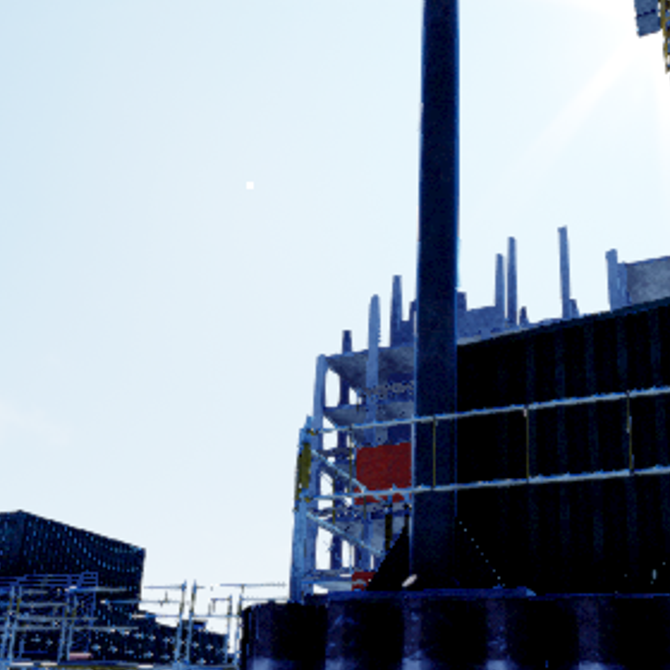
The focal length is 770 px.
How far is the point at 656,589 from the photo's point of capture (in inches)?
207

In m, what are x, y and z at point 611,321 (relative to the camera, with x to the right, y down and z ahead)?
(2.28, -0.06, 6.39)

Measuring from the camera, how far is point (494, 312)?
55.8 meters

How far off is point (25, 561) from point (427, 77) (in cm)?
2234

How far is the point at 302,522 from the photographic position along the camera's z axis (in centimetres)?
522

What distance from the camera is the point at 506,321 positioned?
57.4m

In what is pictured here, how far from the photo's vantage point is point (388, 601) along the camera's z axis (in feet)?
15.4

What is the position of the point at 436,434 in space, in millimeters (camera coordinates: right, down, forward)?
(750, 760, 5551)

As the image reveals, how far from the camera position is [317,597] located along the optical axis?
16.4 ft

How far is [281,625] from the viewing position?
464cm

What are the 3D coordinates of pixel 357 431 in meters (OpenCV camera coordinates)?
(1.75, 7.57, 56.70)

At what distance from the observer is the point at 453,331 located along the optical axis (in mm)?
6003

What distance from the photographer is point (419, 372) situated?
5.85 meters
